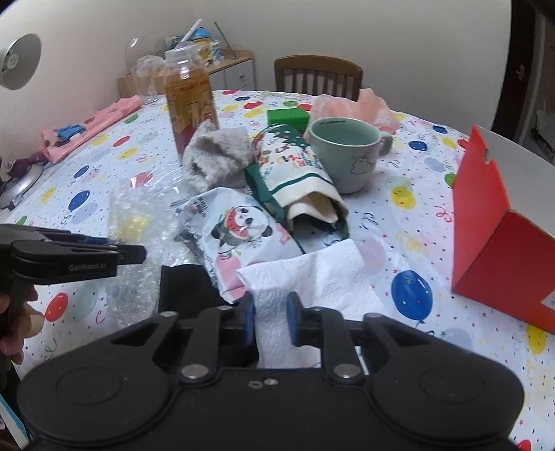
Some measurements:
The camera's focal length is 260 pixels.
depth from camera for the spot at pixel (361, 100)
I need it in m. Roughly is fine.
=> Roughly 0.33 m
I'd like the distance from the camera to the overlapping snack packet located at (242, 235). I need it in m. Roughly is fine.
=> Roughly 0.21 m
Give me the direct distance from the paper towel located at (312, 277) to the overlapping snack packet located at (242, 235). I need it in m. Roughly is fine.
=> Roughly 0.07 m
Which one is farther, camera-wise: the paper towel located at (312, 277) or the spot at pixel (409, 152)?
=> The spot at pixel (409, 152)
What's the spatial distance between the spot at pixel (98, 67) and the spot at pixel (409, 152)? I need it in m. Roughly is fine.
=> Roughly 1.09 m
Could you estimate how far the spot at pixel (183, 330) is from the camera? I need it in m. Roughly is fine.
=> Roughly 0.08 m
